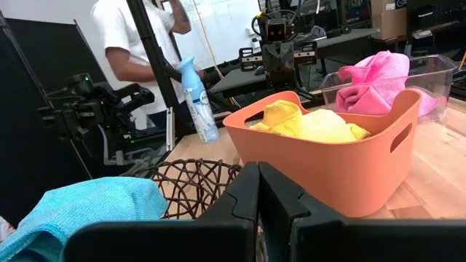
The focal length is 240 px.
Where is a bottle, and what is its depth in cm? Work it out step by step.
Pixel: (193, 86)
Opposite edges: (183, 59), (211, 141)
Size in the image = sqrt((211 - 183)^2 + (141 - 59)^2) = 87 px
Actual size: about 24.4 cm
Distance from the camera = focal length * actual size / size in the image = 240 * 24.4 / 87 = 67.3 cm
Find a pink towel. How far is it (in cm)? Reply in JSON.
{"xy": [366, 98], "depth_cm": 49.7}
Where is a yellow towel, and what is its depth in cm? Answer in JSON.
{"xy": [321, 126], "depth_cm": 34.3}
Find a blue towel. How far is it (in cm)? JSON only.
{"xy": [95, 207], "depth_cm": 19.1}
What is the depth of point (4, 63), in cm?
175.3
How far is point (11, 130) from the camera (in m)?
1.682
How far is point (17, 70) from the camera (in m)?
1.820
